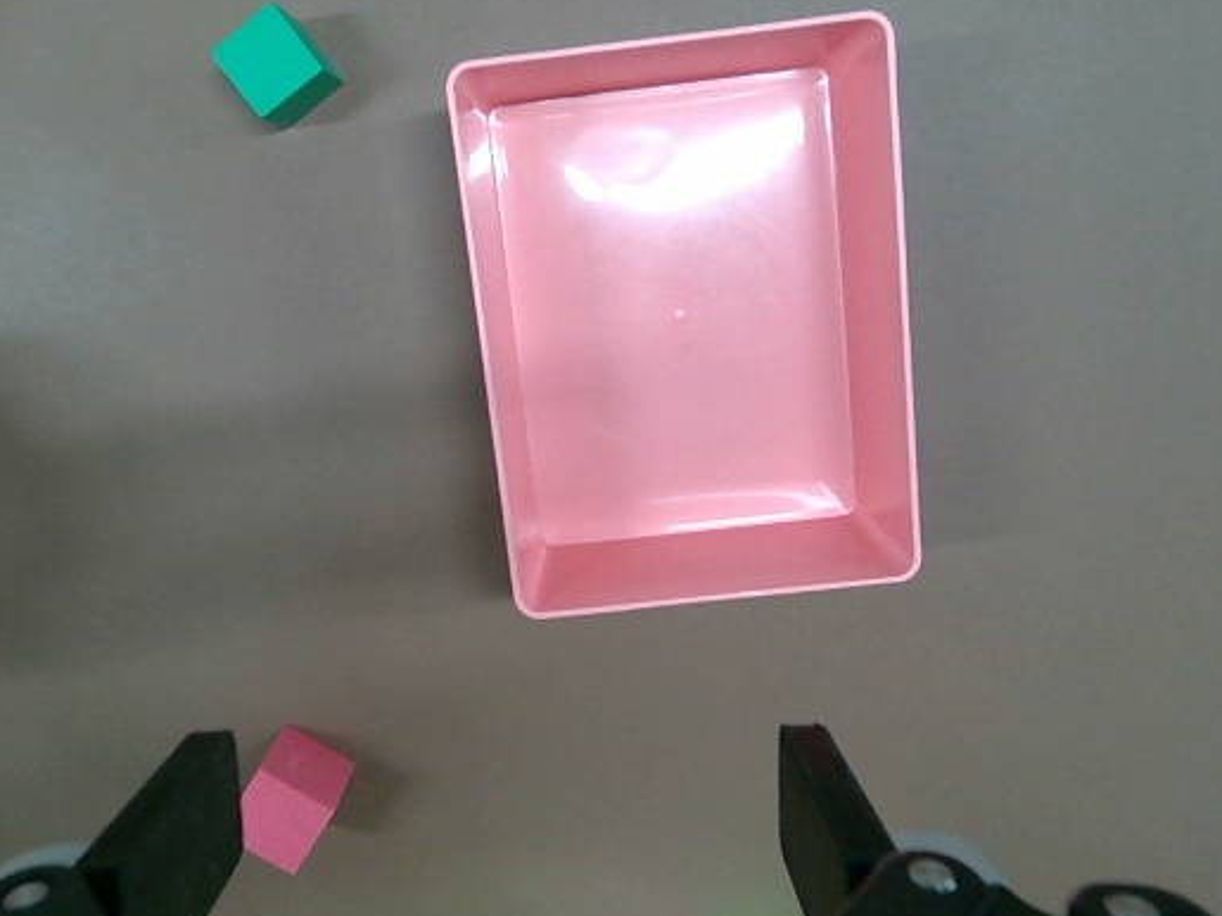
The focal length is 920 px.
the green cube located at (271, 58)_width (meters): 0.054
